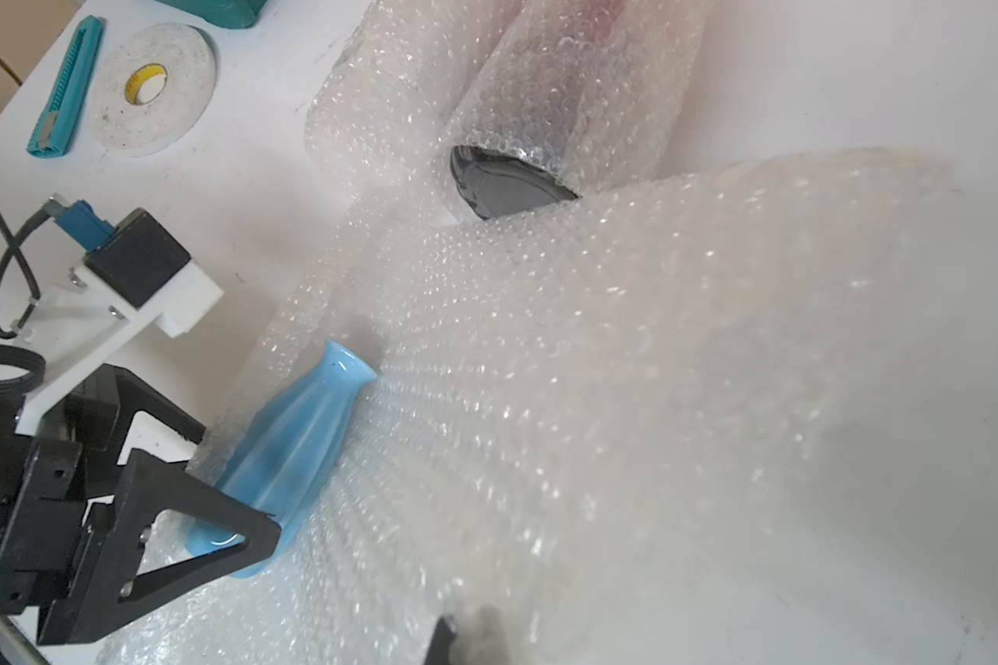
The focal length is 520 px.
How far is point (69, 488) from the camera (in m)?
0.202
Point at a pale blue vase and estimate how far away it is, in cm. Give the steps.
Position in the image: (280, 466)
Edge pixels: (253, 420), (333, 466)
Size in the image = √((333 - 253)² + (466 - 420)²) = 92 px
Physical size ≈ 4.7 cm
Distance from the camera = focal length · physical size / size in the image = 520 · 4.7 / 92 = 26.6 cm
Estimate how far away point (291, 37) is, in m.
0.446
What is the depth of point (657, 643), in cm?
26.1
